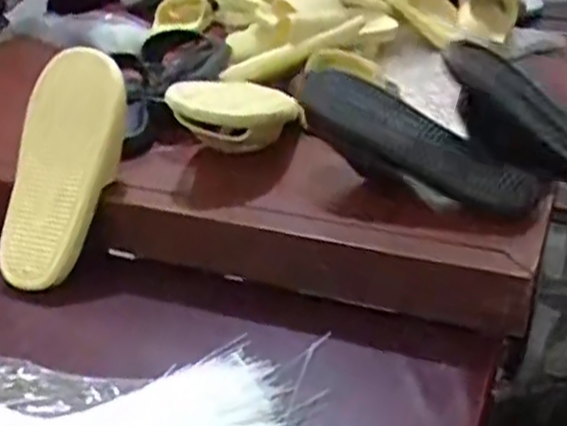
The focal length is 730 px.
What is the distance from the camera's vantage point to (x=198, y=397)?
56.3cm

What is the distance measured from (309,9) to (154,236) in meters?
0.586

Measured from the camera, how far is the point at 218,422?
0.538 metres

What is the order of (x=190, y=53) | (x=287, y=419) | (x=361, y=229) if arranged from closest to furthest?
1. (x=287, y=419)
2. (x=361, y=229)
3. (x=190, y=53)

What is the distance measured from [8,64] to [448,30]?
0.802 meters

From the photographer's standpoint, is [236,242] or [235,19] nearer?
[236,242]

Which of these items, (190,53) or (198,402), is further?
(190,53)

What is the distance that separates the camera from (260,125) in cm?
76.2

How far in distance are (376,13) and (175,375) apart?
684 mm

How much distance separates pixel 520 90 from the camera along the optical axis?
2.463 feet

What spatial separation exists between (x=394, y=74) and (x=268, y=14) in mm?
232

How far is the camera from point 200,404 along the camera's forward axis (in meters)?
0.556

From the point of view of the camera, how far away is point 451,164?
719 millimetres

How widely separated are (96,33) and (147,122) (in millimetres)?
388

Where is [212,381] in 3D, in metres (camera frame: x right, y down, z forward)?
(-0.056, 0.134, 0.578)

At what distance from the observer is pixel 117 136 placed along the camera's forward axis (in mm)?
752

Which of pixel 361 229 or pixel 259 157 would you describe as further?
pixel 259 157

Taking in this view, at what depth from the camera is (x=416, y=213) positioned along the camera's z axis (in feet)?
2.360

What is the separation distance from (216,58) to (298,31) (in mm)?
258

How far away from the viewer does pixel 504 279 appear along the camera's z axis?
618 millimetres

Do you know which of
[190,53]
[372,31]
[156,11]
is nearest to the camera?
[190,53]

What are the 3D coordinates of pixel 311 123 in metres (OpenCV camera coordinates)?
(0.031, -0.100, 0.810)

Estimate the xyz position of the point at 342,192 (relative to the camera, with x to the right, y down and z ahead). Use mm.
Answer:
(62, -21, 758)
